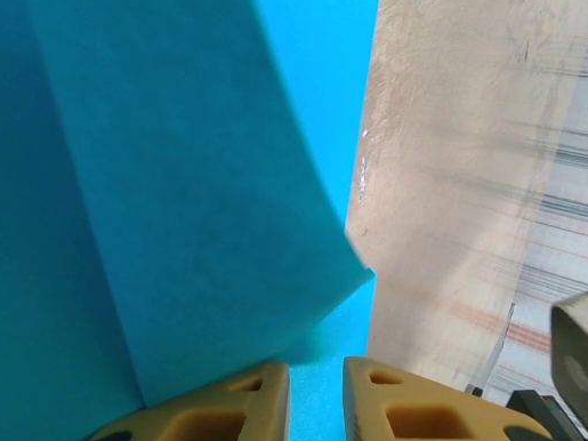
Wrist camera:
1. What depth would a depth sensor at the camera report for the surface at x=467, y=47? Answer in millimeters. A rough figure will do. Just the number.
152
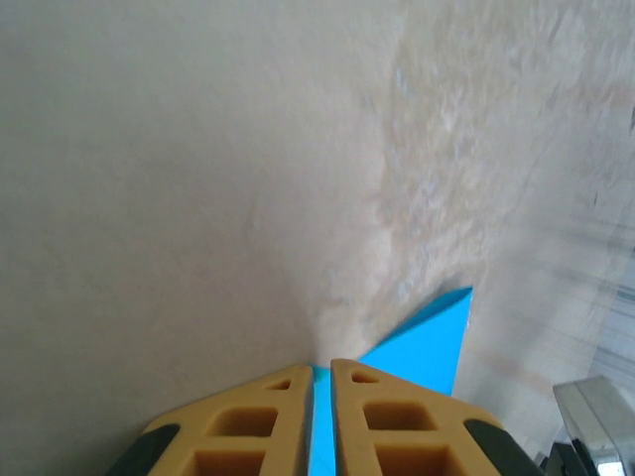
2. What depth would a depth sensor at the camera report for the surface at x=513, y=159? Answer in millimeters. A rough figure will do. Just the number.
145
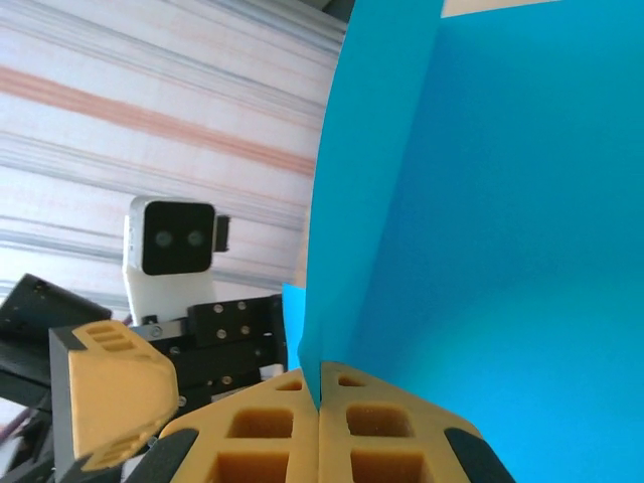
3. What depth would a depth sensor at the camera report for the surface at x=229, y=132? Answer in millimeters. A rough figure will do. Just the number.
673
